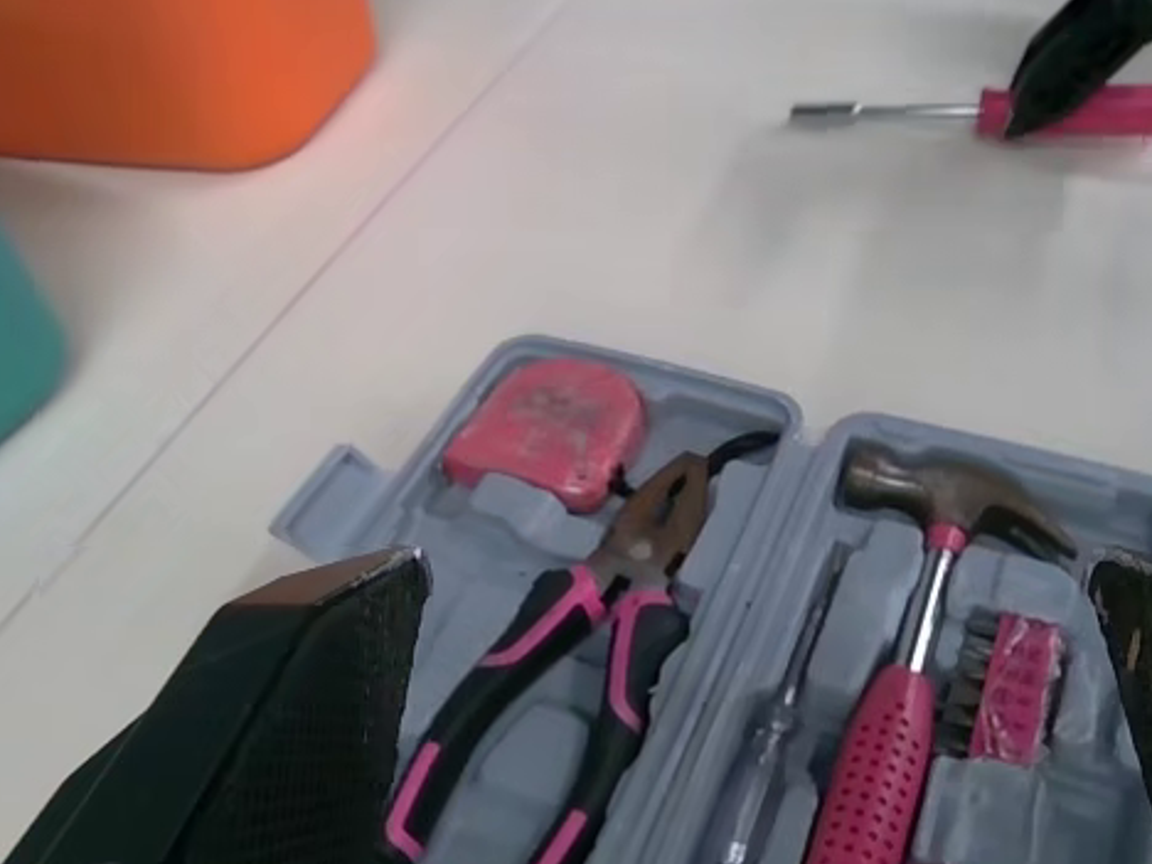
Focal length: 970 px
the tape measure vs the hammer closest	the hammer
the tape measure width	5.9 centimetres
